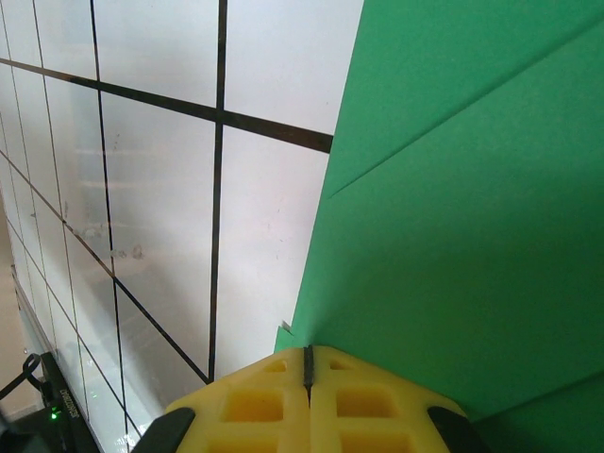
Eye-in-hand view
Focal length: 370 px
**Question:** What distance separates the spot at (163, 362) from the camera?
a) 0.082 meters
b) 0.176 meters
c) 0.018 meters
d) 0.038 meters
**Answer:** b

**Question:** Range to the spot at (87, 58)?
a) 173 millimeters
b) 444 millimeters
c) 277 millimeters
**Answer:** a

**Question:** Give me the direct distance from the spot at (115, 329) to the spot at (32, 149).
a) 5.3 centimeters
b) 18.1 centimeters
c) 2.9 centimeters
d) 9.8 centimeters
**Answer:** b

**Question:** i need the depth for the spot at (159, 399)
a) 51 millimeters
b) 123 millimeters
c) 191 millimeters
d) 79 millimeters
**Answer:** c

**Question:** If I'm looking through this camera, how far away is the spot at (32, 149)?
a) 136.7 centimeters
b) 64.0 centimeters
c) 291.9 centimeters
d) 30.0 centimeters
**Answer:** d

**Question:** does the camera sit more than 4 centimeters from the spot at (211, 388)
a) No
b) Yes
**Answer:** b

